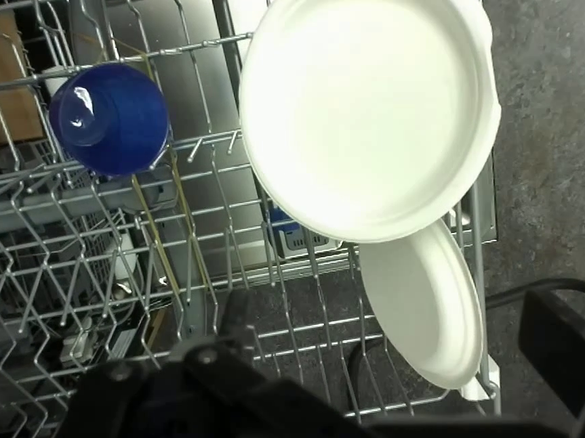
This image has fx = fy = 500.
Jaw opening for the blue cup?
Answer:
around 0.077 m
i need the depth for the blue cup
Answer:
around 0.343 m
